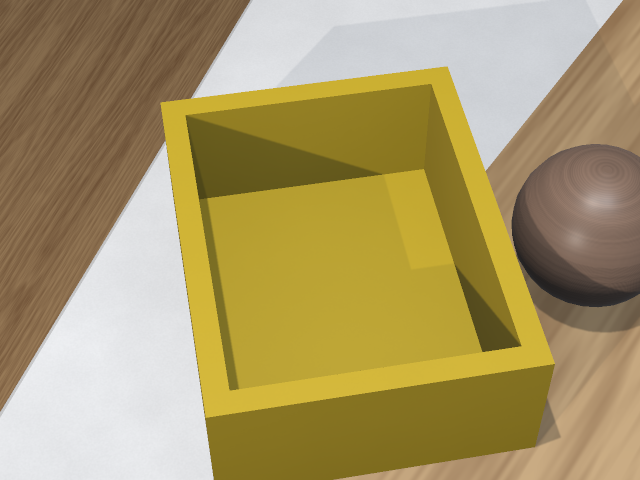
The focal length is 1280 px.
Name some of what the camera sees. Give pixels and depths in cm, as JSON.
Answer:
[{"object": "tray", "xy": [350, 281], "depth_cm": 44.7}]

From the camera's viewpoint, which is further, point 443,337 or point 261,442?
point 443,337

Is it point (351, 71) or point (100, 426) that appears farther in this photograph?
point (351, 71)

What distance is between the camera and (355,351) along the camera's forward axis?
0.43 meters

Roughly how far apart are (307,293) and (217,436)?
0.09 metres

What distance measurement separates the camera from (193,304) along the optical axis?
386 mm

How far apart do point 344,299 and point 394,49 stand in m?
0.14

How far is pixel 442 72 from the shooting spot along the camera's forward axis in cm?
45.2

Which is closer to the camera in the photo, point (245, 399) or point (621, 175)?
point (245, 399)

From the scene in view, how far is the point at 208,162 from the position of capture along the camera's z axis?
45.8cm

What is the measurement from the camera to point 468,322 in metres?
0.43

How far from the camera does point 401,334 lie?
1.418ft

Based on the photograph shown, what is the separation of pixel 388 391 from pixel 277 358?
6.8 centimetres

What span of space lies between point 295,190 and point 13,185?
1.22 m

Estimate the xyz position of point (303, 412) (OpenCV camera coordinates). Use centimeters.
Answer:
(-0.5, 4.9, 36.7)

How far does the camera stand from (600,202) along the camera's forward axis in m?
0.41

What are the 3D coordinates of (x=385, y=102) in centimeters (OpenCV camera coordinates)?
(2.3, -4.8, 45.1)

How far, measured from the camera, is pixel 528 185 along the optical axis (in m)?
0.42
